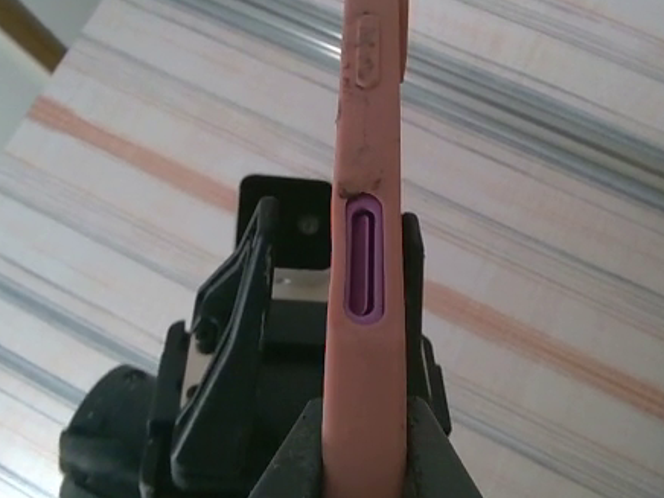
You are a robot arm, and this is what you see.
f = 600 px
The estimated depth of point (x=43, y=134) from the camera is thirty-two inches.
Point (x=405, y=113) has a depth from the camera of thirty inches.
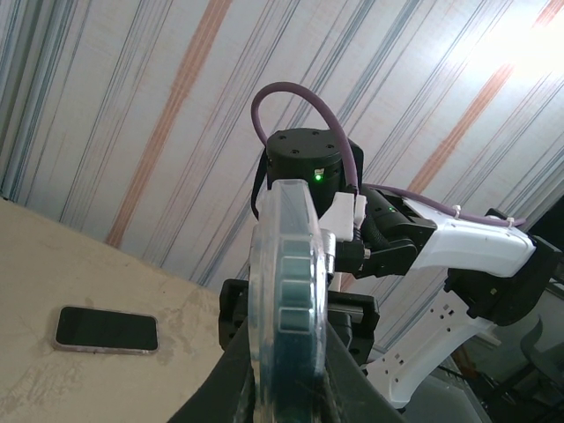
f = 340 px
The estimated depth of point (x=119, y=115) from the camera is twenty-six inches.
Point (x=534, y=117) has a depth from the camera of twenty-eight inches.
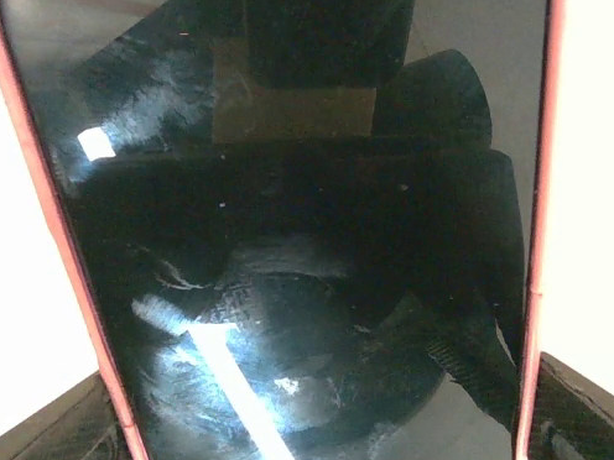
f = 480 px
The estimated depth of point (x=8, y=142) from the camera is seven inches.
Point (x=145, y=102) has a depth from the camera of three inches.
